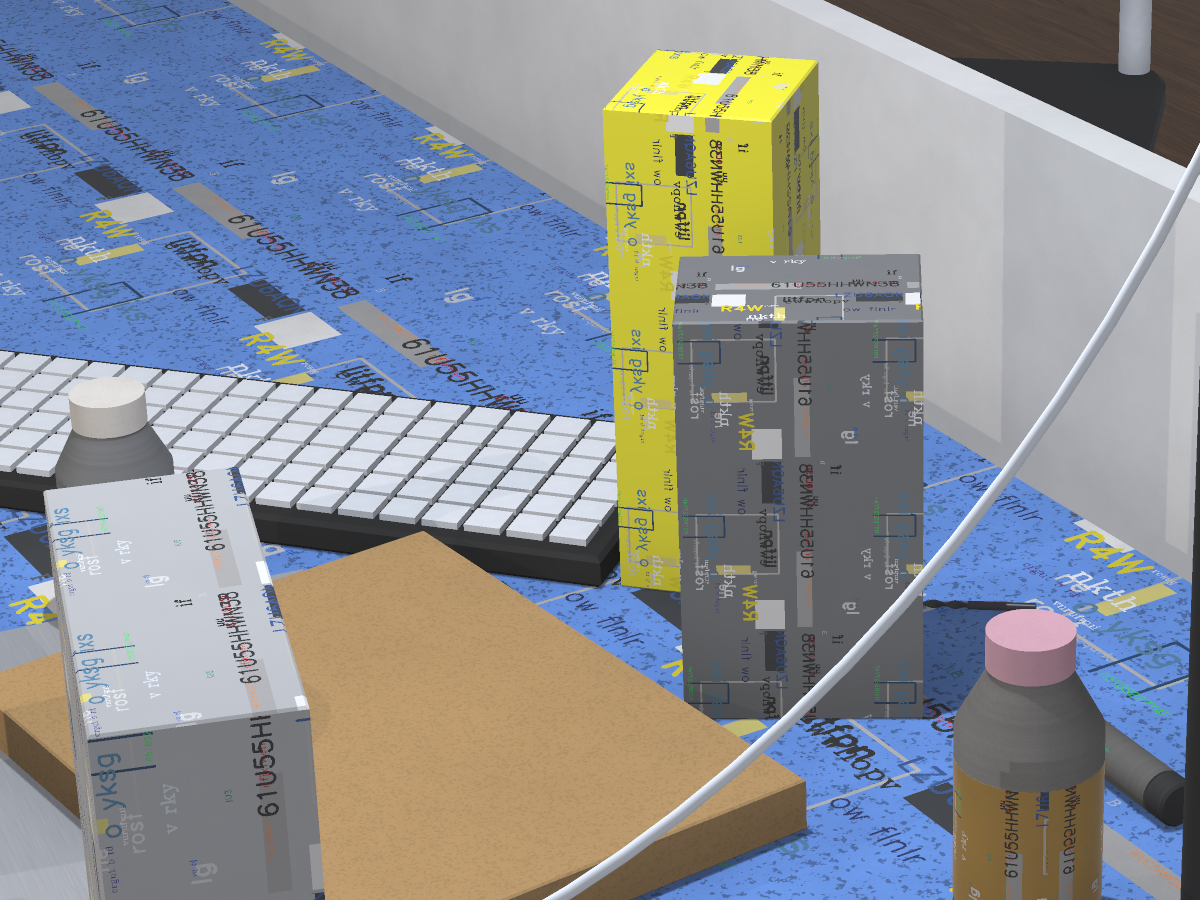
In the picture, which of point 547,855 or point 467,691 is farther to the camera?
point 467,691

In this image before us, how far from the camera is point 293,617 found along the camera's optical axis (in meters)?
1.430

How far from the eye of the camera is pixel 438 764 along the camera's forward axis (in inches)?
52.06

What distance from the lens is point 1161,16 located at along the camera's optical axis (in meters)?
4.779

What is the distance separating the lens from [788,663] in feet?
4.519

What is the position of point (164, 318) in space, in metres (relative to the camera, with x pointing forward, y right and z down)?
(1.766, -0.211, -0.064)

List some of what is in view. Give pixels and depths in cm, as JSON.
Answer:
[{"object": "bottle", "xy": [1028, 769], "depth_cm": 119.5}]

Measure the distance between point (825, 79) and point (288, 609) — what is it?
41.1 centimetres

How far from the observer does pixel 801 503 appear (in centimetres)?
134.8

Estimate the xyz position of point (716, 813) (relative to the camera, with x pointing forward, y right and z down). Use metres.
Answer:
(1.284, 0.041, 0.128)

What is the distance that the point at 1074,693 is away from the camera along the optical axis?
1.201 meters

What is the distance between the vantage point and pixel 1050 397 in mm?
1588

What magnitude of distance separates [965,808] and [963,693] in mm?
187

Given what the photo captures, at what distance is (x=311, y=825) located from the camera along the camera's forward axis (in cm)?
97.8

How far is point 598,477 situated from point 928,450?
154mm

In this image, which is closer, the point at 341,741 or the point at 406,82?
the point at 341,741

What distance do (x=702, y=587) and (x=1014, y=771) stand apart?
0.665 ft

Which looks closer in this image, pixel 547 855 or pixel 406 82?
pixel 547 855
